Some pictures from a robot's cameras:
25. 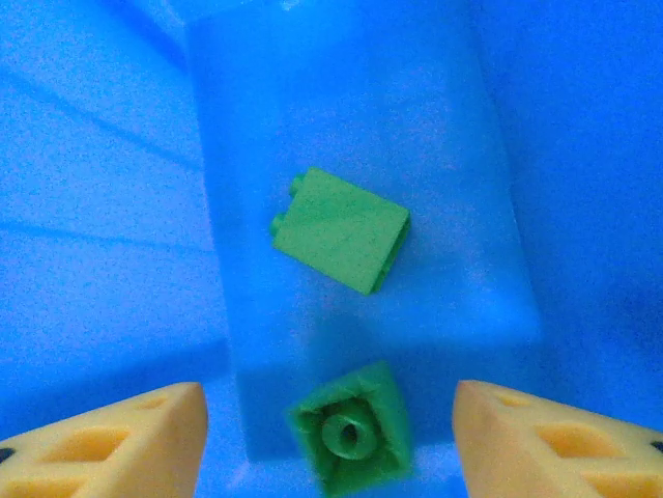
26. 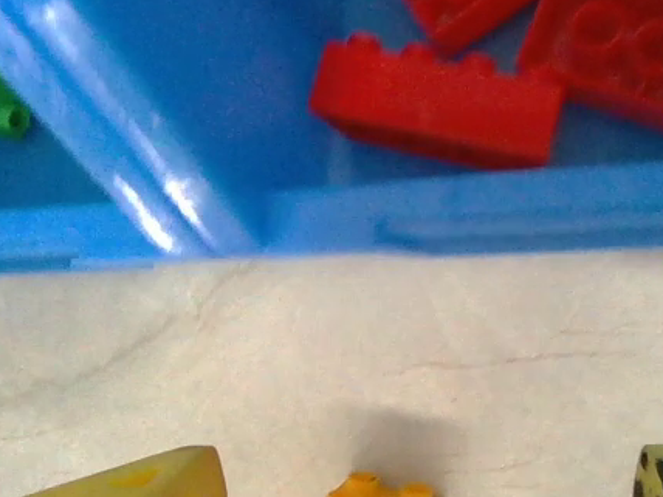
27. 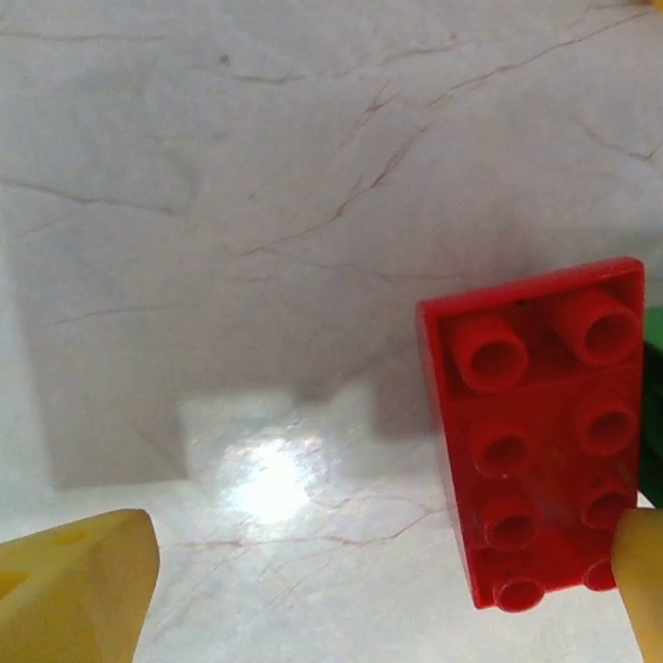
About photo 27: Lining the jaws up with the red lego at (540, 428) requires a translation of 25mm to the right and 20mm up.
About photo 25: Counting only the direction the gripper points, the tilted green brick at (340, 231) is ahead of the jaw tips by 57mm.
